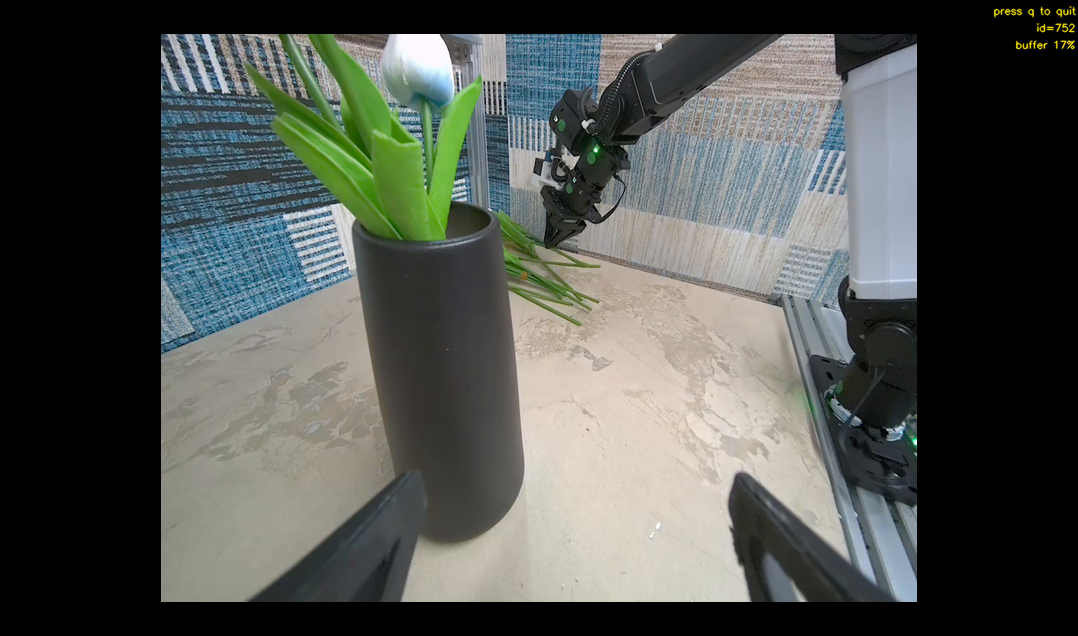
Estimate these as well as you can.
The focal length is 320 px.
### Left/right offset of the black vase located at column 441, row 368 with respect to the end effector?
left by 6.6 cm

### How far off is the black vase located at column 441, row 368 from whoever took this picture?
16.4 cm

